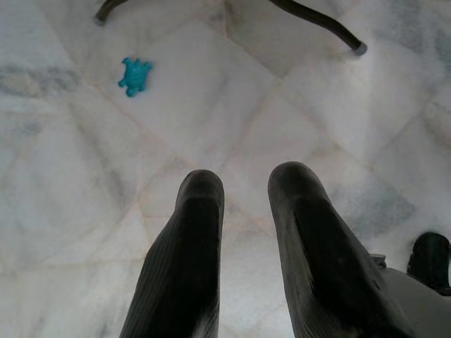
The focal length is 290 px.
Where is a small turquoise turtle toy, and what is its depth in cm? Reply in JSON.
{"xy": [134, 74], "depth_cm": 67.6}
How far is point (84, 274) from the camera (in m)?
0.69
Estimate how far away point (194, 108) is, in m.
0.68
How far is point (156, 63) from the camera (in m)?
0.69
